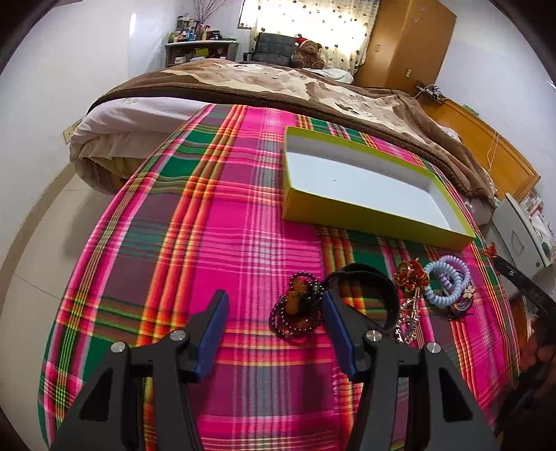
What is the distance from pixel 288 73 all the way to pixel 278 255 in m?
1.597

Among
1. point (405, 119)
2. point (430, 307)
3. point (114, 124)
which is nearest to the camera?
point (430, 307)

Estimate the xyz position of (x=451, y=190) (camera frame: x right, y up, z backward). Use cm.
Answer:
(39.6, 10.9, -34.9)

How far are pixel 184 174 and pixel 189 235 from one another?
0.271ft

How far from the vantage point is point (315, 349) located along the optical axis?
0.123 meters

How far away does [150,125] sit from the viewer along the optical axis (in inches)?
16.43

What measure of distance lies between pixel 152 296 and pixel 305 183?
0.187m

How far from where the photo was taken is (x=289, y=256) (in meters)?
0.164

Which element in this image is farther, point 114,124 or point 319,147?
point 114,124

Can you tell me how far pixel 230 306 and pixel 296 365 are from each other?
0.057 metres

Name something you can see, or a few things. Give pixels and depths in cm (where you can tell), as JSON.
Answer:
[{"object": "red-gold charm", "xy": [410, 274], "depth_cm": 16.5}, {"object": "plaid cloth", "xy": [226, 243], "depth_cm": 16.1}, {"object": "black band", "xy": [375, 288]}, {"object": "brown blanket", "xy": [278, 83], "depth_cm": 79.0}, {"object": "dark bead bracelet", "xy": [303, 309]}]

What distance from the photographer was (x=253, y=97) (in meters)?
0.465

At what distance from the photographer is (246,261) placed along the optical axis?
0.154m

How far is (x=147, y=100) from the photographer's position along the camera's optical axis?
0.405 metres

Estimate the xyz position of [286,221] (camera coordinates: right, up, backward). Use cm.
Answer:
(1.0, 1.6, -18.8)

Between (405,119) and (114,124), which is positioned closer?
(114,124)

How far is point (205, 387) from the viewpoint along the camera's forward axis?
0.314 ft

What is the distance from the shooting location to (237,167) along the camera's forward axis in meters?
0.227
